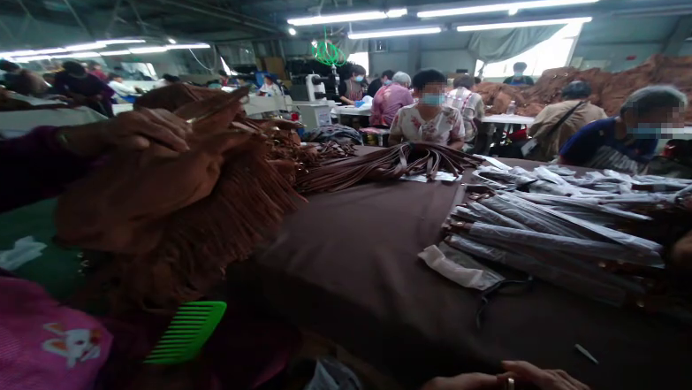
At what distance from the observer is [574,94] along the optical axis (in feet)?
5.675

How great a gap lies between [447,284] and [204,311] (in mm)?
387

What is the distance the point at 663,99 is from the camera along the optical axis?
3.035ft

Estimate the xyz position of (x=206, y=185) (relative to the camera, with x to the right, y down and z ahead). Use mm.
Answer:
(-180, -15, 410)

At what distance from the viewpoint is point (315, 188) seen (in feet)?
2.986

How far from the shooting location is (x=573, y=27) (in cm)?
633.8

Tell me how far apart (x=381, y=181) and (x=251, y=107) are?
239.29 inches

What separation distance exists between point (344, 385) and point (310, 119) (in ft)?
10.143

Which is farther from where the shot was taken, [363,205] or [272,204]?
[363,205]

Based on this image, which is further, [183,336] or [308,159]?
[308,159]

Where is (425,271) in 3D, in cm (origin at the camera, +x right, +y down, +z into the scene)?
(14.7, 18.8, 48.7)

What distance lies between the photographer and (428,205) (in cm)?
73.6

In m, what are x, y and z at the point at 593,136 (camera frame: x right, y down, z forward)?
(1.199, -0.380, 1.147)

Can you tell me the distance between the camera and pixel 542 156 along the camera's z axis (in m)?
2.016

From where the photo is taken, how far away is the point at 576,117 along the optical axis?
1.772 m

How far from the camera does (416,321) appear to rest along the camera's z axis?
386mm

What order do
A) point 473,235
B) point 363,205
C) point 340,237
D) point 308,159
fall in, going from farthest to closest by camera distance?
point 308,159 → point 363,205 → point 340,237 → point 473,235

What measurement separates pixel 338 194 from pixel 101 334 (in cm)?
58.8

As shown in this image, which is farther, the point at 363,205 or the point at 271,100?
the point at 271,100

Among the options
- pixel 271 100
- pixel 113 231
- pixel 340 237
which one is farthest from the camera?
pixel 271 100

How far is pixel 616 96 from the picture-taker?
2.298 m

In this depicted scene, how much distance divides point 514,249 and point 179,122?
2.062ft

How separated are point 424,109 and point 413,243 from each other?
135.3 cm
